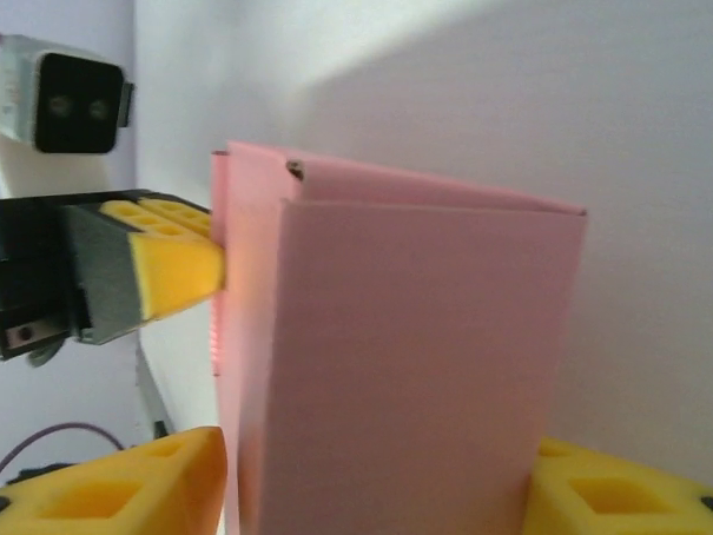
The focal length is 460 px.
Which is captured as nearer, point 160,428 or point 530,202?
point 530,202

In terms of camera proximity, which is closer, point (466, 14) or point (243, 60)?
point (466, 14)

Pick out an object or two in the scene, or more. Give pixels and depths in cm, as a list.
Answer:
- box (400, 378): 6.0 cm

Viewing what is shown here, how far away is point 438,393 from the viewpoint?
0.06 m

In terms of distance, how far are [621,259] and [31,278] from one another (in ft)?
0.73

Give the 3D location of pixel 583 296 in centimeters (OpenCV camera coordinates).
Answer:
(4.9, 0.6, 9.8)

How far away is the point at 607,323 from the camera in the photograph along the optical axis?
0.309 ft

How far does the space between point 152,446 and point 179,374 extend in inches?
16.42

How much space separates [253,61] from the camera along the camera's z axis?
252mm

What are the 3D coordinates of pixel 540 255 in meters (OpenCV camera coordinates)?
(0.025, -0.002, 0.062)

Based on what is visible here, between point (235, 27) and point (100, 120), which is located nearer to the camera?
point (100, 120)

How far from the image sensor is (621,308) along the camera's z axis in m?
0.09

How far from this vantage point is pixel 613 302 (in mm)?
93

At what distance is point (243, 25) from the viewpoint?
0.26 meters

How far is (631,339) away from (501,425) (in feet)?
0.14

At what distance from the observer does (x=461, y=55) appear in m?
0.12

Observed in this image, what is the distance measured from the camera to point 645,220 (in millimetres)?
87

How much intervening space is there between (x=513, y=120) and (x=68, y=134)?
0.20 metres
